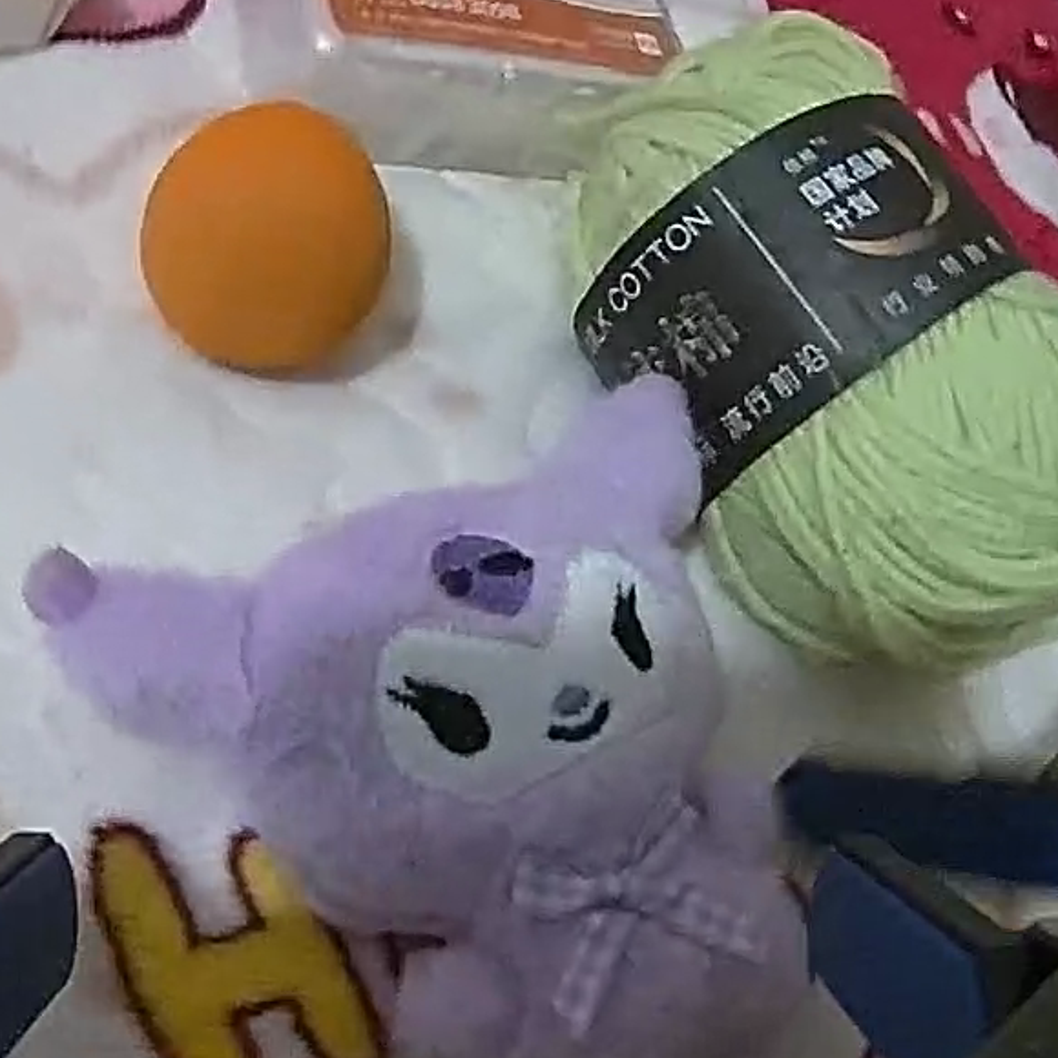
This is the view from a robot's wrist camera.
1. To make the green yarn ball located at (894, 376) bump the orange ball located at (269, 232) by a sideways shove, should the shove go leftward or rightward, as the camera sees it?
leftward
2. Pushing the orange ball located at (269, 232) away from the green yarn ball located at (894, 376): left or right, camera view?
left
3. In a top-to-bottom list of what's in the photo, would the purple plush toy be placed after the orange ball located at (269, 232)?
yes
